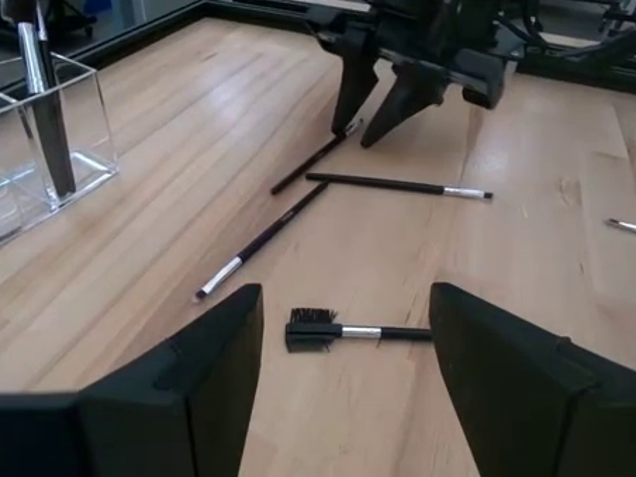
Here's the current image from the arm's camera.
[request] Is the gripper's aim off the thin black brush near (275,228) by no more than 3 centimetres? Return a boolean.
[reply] false
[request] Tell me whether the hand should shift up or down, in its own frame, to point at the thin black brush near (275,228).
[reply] down
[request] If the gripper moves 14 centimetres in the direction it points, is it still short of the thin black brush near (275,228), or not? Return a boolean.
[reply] true
